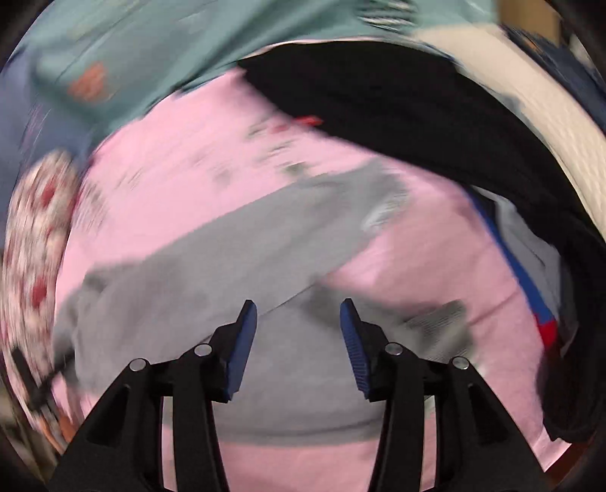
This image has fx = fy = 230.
> From the camera, how far is the surface at [177, 208]?
12.2 inches
> How far is the surface at [202, 352] from me, looking through this camera?
2.8 inches
> Range to the surface at [444, 304]?
7.0 inches
> Is the separation between the surface at [240, 201] and the camera under 20 inches? (Y/N)
Y
> camera to the surface at [267, 190] distance pls
10.9 inches
